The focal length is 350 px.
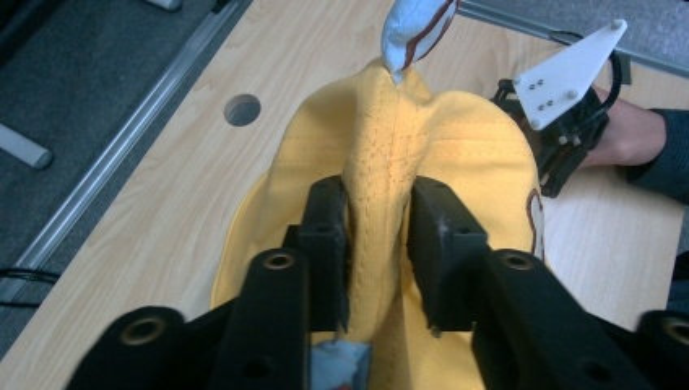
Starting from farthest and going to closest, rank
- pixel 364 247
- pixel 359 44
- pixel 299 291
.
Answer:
pixel 359 44 > pixel 364 247 > pixel 299 291

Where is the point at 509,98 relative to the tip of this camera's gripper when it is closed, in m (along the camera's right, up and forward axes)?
(0.166, 0.111, 0.261)

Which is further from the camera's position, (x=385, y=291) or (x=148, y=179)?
(x=148, y=179)

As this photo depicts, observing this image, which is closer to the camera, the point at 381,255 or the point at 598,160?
the point at 381,255

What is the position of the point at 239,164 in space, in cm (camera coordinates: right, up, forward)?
(-12.9, 3.8, 43.5)

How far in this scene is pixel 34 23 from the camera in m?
1.405

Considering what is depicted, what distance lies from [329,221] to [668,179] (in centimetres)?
42.2

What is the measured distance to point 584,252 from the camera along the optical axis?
1.204ft

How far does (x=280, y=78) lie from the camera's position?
0.474 metres

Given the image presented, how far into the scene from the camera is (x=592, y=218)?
0.378 metres

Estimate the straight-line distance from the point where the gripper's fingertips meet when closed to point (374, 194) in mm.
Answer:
26

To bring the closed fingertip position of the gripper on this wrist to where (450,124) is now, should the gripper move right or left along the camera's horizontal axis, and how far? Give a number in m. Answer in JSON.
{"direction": "right", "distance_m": 0.028}

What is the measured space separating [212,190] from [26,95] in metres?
1.373

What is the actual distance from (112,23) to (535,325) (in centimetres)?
176.0

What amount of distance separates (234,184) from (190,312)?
0.498 feet

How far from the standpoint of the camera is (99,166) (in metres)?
1.163

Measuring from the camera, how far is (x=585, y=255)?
36.6 cm

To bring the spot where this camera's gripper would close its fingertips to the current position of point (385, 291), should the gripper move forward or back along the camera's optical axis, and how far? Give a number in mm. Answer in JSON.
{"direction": "back", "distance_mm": 23}

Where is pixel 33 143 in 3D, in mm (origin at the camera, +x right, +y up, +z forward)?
(-1049, 174, 1179)

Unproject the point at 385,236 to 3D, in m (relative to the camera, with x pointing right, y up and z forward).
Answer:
(0.010, -0.010, 0.090)

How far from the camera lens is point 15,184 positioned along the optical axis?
116.3 cm

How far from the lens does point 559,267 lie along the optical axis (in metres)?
0.364

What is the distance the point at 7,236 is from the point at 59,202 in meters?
0.177

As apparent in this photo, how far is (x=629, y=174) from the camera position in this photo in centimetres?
38.0

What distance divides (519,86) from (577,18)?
1228mm

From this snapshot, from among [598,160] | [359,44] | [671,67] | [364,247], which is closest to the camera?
[364,247]

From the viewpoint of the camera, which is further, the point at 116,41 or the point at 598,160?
the point at 116,41
